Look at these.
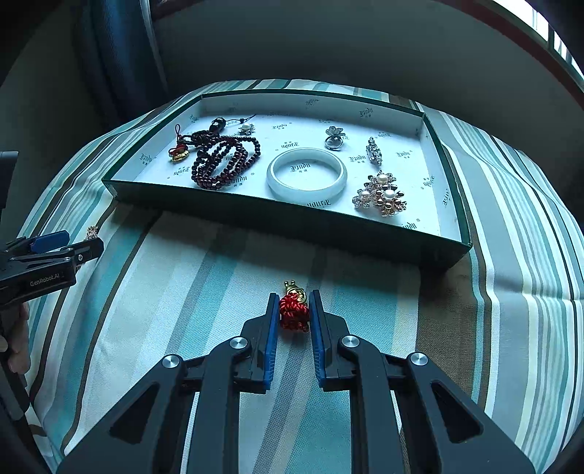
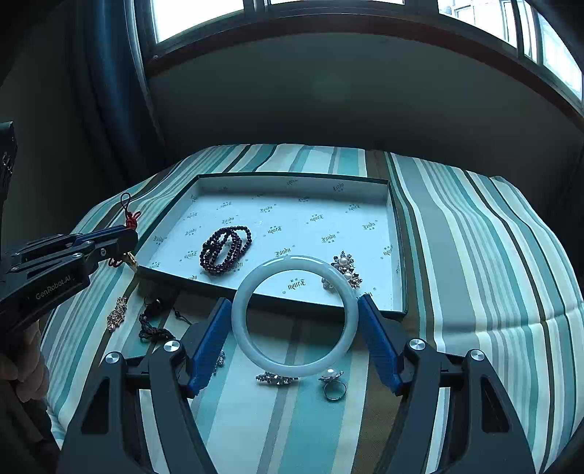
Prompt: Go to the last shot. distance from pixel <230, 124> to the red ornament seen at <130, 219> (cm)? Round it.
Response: The Euclidean distance from pixel <230, 124> to the red ornament seen at <130, 219> measures 73cm.

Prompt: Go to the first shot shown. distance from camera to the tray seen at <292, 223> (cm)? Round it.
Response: Looking through the camera, the tray seen at <292, 223> is about 14cm away.

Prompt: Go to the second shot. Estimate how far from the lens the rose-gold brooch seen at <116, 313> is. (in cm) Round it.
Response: Relative to the camera, the rose-gold brooch seen at <116, 313> sits at a depth of 22cm.

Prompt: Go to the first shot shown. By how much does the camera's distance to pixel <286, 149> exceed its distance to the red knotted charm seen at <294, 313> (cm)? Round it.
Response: The depth gap between the red knotted charm seen at <294, 313> and the farther pixel <286, 149> is 11cm.

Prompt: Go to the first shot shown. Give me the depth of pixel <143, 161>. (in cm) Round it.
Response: The distance between the lens and pixel <143, 161> is 22cm.

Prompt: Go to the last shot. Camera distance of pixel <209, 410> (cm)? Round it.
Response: Along the camera's viewing axis, pixel <209, 410> is 15cm out.

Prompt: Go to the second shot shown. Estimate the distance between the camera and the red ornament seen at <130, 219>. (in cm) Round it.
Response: The distance between the lens and the red ornament seen at <130, 219> is 15cm.

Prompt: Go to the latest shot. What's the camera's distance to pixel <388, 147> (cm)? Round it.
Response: The range from the camera to pixel <388, 147> is 67cm.

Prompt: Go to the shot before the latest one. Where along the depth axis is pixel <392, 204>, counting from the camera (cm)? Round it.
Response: The range from the camera to pixel <392, 204> is 15cm.

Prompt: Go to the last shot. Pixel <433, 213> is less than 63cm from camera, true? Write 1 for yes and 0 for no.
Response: 1

